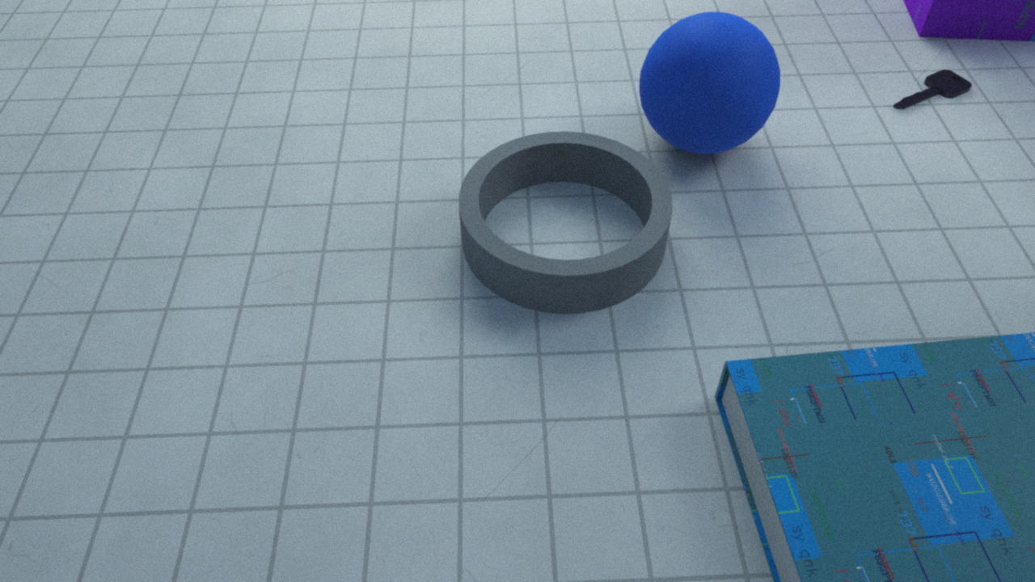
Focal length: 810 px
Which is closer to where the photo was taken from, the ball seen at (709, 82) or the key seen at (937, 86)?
The ball
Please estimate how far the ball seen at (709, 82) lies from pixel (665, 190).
Around 53 mm
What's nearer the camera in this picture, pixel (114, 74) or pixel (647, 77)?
Pixel (647, 77)
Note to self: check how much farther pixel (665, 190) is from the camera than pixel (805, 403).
Around 75 mm
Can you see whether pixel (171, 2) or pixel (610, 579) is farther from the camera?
Pixel (171, 2)
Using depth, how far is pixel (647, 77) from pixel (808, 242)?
Around 107 mm
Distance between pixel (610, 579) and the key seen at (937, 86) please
Around 337 mm
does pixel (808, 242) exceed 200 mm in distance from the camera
Yes
